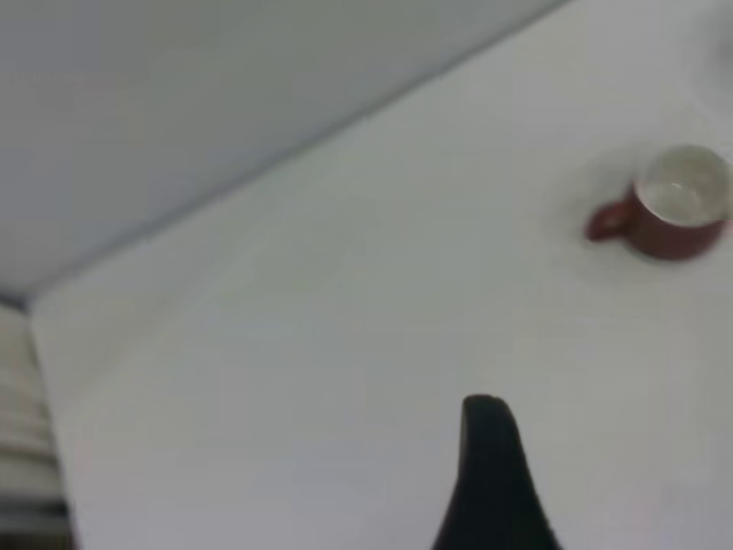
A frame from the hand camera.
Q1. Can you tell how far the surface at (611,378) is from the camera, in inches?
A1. Approximately 25.4 inches.

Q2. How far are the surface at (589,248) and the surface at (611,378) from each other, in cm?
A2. Looks like 13.1 centimetres.

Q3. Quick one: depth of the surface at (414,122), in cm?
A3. Approximately 78.8 centimetres.

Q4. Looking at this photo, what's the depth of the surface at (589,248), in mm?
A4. Roughly 691 millimetres from the viewpoint.

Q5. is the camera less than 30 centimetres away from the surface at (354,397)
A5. no

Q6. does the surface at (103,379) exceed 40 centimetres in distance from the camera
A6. yes

